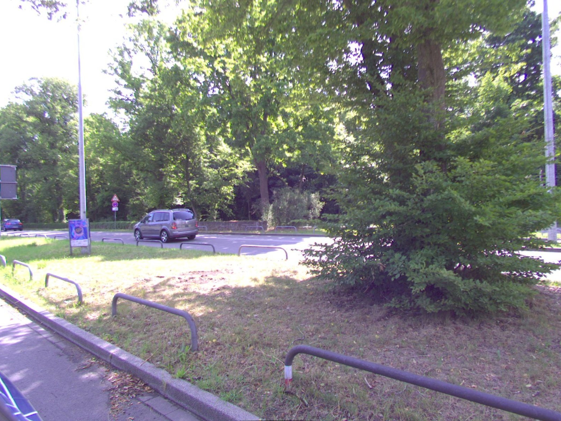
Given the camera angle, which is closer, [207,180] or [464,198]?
[464,198]

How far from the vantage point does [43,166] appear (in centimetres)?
5640

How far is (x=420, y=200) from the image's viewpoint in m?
4.79

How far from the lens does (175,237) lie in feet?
56.0

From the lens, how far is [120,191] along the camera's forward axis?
39.4 m

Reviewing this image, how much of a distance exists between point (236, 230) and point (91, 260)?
54.8 feet

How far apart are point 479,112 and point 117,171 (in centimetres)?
4082

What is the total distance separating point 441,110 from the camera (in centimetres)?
402

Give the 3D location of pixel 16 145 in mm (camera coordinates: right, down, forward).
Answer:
(-36303, -8766, 47965)

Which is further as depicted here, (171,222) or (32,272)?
(171,222)

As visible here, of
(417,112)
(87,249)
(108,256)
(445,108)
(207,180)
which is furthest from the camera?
(207,180)

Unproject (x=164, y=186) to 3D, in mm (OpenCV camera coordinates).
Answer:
(-10981, -2188, 33226)

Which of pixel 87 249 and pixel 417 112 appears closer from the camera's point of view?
pixel 417 112

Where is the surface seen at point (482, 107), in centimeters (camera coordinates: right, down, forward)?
(285, -140, 493)

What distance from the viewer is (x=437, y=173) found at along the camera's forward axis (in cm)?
425

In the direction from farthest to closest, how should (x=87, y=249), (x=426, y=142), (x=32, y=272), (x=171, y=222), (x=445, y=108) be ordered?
(x=171, y=222)
(x=87, y=249)
(x=32, y=272)
(x=426, y=142)
(x=445, y=108)

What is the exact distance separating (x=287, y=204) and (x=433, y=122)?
21858 millimetres

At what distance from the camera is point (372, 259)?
476cm

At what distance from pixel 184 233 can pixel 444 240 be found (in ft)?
47.4

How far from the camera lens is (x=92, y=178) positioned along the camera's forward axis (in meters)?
42.9

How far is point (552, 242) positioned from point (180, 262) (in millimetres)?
7684

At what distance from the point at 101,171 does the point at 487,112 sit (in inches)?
2046

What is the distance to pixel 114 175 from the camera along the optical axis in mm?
39326
